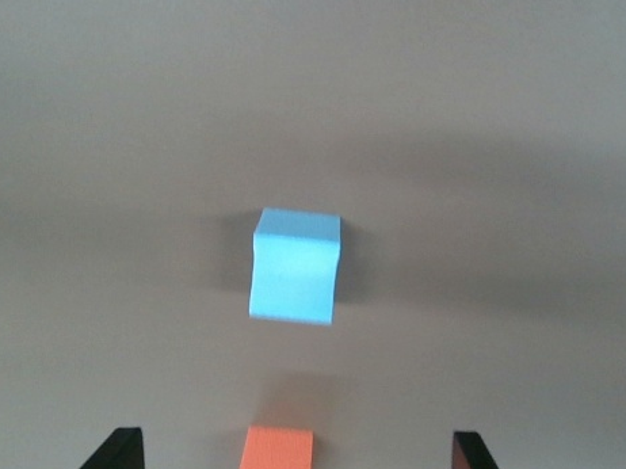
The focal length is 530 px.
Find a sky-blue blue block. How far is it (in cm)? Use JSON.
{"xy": [297, 243], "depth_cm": 35.7}
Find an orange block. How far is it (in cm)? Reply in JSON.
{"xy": [275, 460], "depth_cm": 45.4}
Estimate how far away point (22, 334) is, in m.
0.45
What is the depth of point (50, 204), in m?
0.40
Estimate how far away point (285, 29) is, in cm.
35.9
